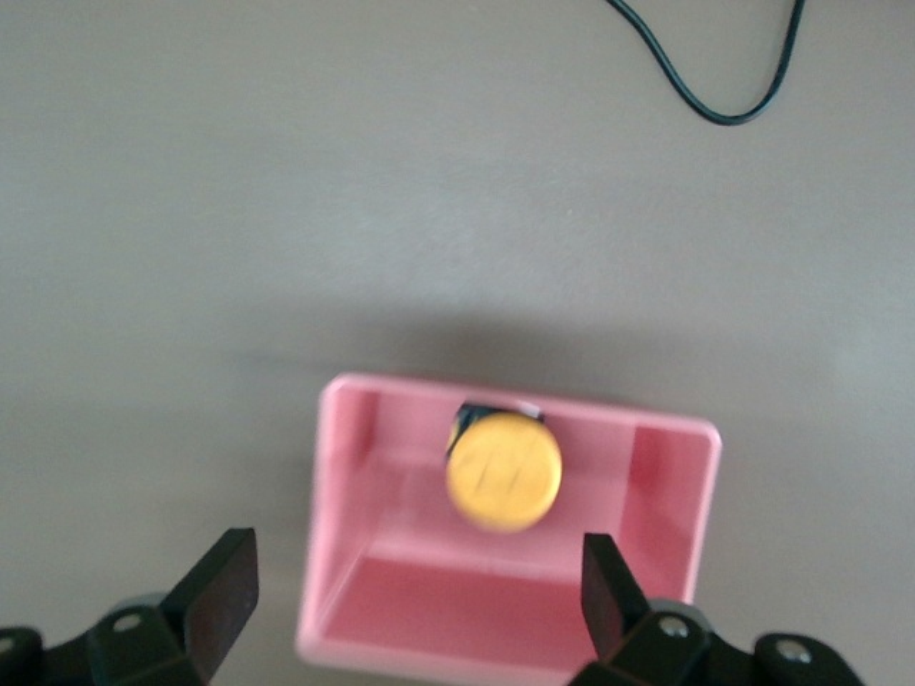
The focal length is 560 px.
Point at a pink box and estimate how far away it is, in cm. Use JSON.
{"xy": [421, 593], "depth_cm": 26.1}
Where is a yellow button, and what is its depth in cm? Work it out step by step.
Location: (506, 463)
Edge pixels: (489, 529), (518, 414)
Size in pixels = √((518 - 489)² + (529 - 414)²) = 119 px
Real size ≈ 4.3 cm
Depth = focal length × real size / size in pixels = 560 × 4.3 / 119 = 20.2 cm
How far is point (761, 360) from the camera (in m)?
0.272
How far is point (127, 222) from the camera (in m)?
0.270
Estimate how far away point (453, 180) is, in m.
0.266
